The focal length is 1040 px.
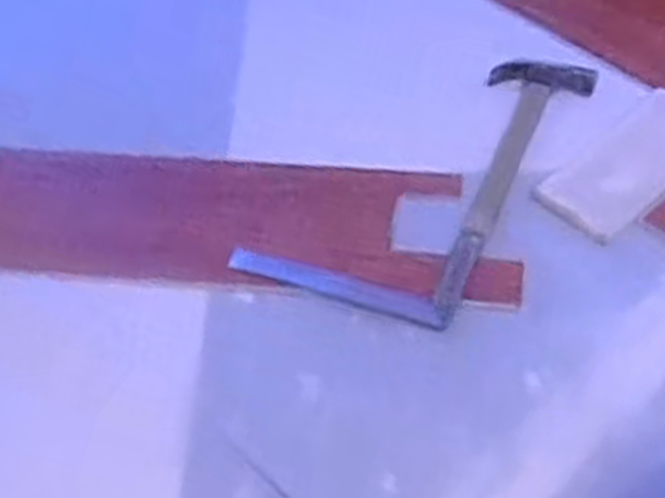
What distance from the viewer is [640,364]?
3.202ft

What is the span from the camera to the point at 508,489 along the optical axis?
91.6 cm

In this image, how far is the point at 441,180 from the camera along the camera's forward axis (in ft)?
3.689

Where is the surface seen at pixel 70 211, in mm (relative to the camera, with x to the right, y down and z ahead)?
(-277, -39, 1127)

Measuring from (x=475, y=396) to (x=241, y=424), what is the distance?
0.718 ft

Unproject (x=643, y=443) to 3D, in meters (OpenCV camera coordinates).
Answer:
(0.284, 0.178, 0.932)

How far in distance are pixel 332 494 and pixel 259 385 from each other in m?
0.130

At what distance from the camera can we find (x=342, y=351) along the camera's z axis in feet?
3.293

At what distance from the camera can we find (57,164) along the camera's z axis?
115.8 centimetres

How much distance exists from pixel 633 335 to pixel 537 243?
0.455 ft

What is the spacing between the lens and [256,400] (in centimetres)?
97.1

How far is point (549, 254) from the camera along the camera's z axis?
1059 millimetres

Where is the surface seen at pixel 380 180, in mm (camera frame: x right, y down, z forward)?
(53, -73, 1126)

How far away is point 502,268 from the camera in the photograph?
1.049 meters

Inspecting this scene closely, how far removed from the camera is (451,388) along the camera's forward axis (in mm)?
977
